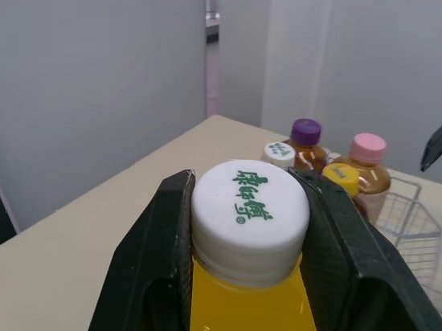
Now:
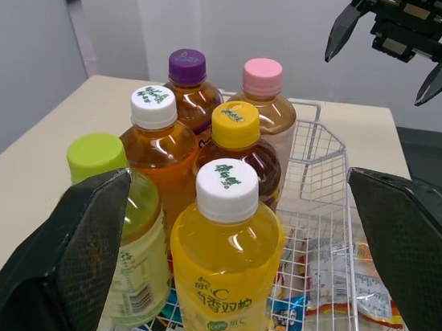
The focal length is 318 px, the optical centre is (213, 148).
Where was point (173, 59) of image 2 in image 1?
[297, 124]
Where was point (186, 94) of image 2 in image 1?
[300, 152]
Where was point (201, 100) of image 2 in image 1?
[310, 158]
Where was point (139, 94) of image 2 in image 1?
[270, 147]
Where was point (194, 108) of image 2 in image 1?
[304, 164]
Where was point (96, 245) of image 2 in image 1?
on the gripper
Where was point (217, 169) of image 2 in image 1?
moved
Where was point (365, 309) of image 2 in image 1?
out of view
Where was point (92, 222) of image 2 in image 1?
on the gripper
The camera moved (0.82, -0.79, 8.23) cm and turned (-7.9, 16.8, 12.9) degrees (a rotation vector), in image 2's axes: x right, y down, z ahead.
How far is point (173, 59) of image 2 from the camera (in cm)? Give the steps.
In image 1: (297, 124)
Lens distortion: small
Corrected for the turn = (297, 124) rotated by (7.9, -16.8, -12.9) degrees = (191, 73)
Shift in x = 191 - 173 = 18 px
Pixels from centre = 191 - 213 = -22 px
Depth = (focal length · move right - pixels from centre · move ahead) / shift = (318 · 0.82 - (-22) · 8.23) / 18 = (260.76 - (-181.06)) / 18 = 441.82 / 18 = 24.5 cm
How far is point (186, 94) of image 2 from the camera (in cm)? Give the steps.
In image 1: (300, 152)
Lens distortion: small
Corrected for the turn = (300, 152) rotated by (7.9, -16.8, -12.9) degrees = (200, 100)
Shift in x = 200 - 186 = 14 px
Pixels from centre = 200 - 213 = -13 px
Depth = (focal length · move right - pixels from centre · move ahead) / shift = (318 · 0.82 - (-13) · 8.23) / 14 = (260.76 - (-106.99)) / 14 = 367.75 / 14 = 26.3 cm
